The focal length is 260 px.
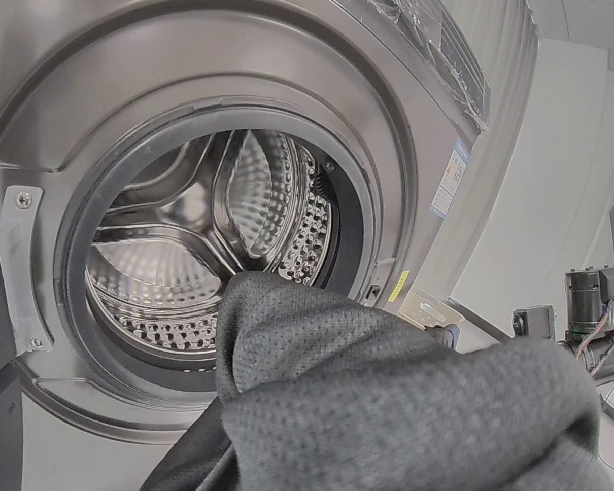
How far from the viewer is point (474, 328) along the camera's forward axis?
1945mm

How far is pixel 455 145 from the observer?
1.066ft

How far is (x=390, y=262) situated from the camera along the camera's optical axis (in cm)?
35.4

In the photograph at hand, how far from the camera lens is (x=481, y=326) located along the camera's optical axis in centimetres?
198.7

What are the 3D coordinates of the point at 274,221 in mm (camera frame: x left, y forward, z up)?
(70, 577, 54)

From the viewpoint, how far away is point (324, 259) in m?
0.376

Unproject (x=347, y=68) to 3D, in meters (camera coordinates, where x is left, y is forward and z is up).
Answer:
(-0.035, 0.200, 0.149)

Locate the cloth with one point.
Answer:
(389, 432)

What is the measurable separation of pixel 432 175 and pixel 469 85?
0.425ft

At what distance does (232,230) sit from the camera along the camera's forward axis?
512mm

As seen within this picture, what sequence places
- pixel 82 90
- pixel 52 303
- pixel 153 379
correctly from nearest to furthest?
pixel 82 90
pixel 52 303
pixel 153 379

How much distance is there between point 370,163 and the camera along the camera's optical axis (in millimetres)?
263

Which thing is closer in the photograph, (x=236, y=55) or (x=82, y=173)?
(x=82, y=173)

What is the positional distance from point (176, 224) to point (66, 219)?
32.7 cm

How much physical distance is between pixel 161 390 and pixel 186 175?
1.094 feet

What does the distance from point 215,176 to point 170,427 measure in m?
0.389

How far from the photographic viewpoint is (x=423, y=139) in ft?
0.916

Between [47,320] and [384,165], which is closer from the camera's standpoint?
[47,320]
